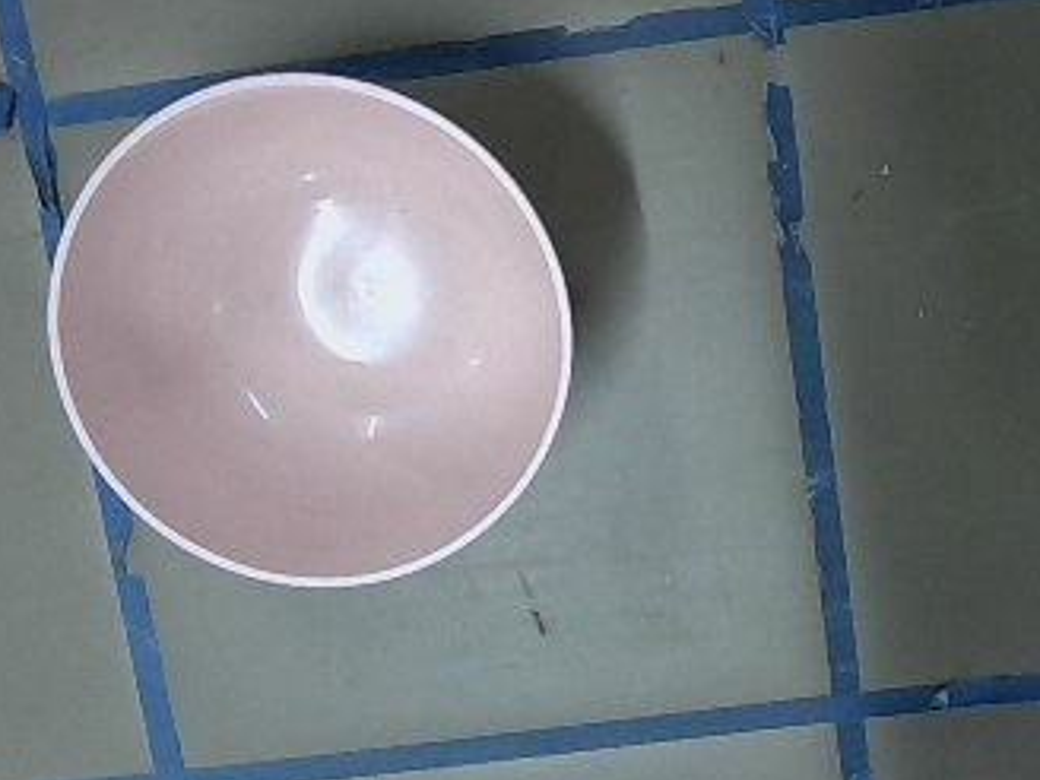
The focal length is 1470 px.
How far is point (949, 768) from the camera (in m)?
0.511
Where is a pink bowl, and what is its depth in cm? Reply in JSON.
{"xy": [315, 309], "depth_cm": 47.5}
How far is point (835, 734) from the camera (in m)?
0.509
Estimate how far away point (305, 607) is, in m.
0.504
